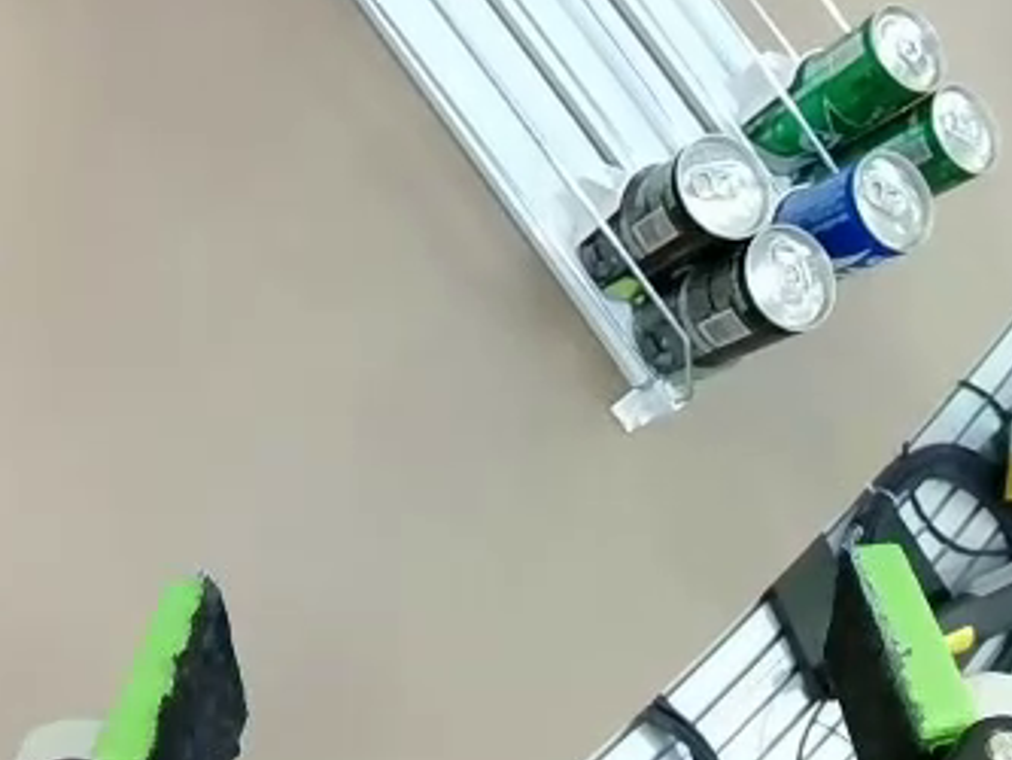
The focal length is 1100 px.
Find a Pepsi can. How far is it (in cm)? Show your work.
Location: (870, 211)
Opposite edges: (838, 175), (880, 259)
Apparent size = sqrt((880 - 838)^2 + (259 - 175)^2) = 94 px
Actual size ≈ 4.6 cm
Depth = focal length * actual size / apparent size = 1100 * 4.6 / 94 = 53.8 cm
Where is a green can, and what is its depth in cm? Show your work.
Location: (852, 86)
Opposite edges: (821, 52), (870, 129)
Apparent size = sqrt((870 - 821)^2 + (129 - 52)^2) = 91 px
Actual size ≈ 5.0 cm
Depth = focal length * actual size / apparent size = 1100 * 5.0 / 91 = 60.4 cm
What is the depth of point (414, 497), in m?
0.545
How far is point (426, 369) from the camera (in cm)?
56.3
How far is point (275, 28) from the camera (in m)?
0.584
